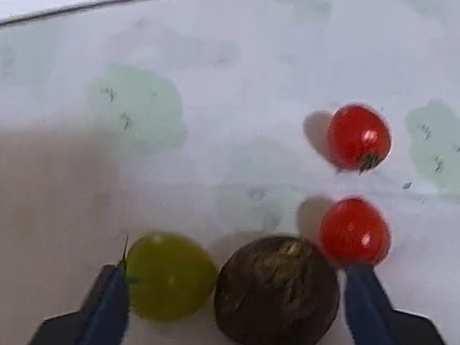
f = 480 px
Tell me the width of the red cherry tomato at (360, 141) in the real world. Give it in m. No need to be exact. roughly 0.03 m
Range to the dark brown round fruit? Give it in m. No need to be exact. roughly 0.14 m
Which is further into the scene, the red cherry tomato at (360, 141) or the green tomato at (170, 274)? the red cherry tomato
